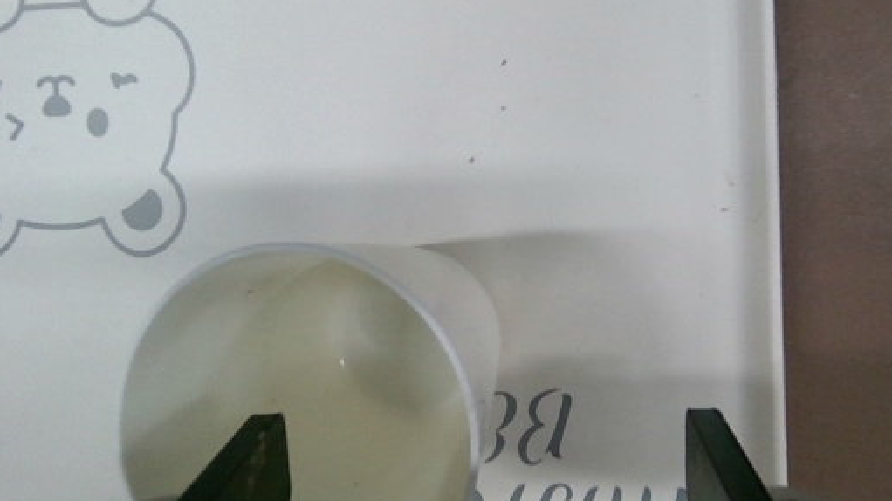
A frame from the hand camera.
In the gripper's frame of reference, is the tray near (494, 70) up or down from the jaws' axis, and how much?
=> 3.4 in up.
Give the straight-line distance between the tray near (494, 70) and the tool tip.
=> 4.1 in.
